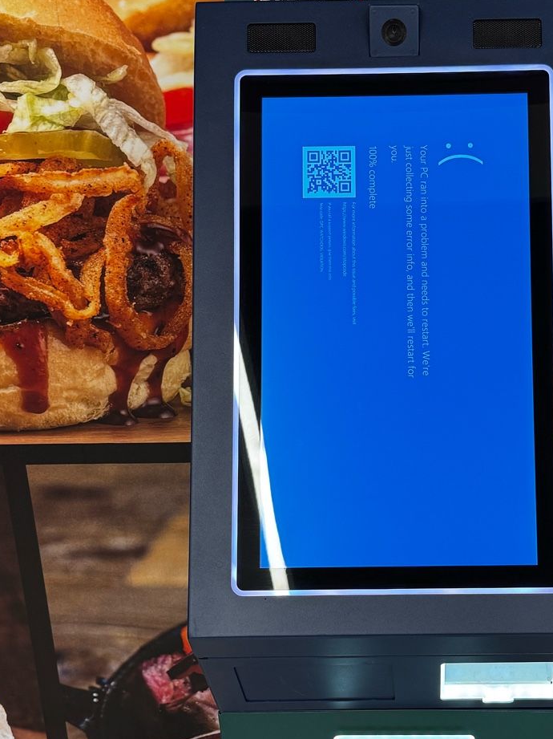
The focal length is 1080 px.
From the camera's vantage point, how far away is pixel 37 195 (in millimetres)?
1948

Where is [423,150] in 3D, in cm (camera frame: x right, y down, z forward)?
(19, -28, 141)

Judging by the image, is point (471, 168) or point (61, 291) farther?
point (61, 291)

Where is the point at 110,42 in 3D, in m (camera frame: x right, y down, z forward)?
(-0.27, -0.54, 1.90)

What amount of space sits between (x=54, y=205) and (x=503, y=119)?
86 centimetres

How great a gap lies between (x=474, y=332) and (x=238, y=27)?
1.63 feet

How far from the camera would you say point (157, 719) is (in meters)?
2.16

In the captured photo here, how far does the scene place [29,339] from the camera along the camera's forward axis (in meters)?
1.98

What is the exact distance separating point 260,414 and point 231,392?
0.05 metres

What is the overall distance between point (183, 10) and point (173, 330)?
1.74 ft

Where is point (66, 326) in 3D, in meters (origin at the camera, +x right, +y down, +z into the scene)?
(-0.36, -0.07, 1.97)

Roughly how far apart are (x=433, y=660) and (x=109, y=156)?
1.07m

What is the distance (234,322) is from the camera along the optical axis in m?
1.38

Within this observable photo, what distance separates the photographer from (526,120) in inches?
54.8

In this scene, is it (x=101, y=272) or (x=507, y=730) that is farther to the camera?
(x=101, y=272)

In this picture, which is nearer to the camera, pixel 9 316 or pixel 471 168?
pixel 471 168

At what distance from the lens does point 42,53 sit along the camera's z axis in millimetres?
1913

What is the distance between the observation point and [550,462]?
4.28 ft

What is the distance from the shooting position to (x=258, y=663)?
1309 mm

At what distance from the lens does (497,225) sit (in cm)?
137

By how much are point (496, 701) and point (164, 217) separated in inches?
41.1
